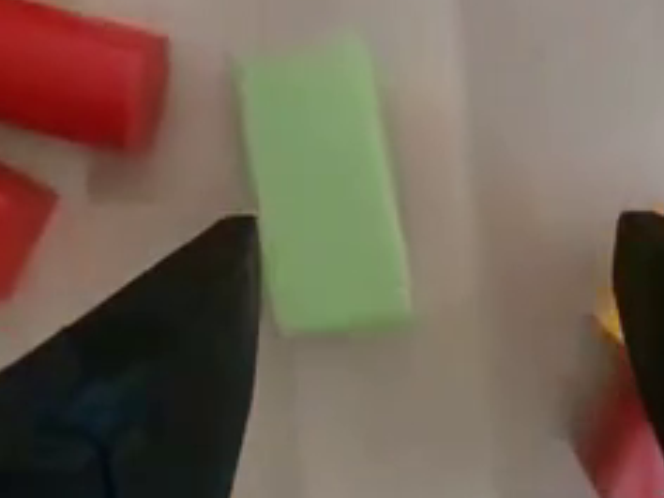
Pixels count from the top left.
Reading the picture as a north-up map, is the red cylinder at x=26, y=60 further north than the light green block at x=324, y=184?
yes
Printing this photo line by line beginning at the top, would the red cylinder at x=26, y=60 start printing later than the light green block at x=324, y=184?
no
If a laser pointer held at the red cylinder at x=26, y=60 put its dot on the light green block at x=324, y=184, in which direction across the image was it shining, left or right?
right
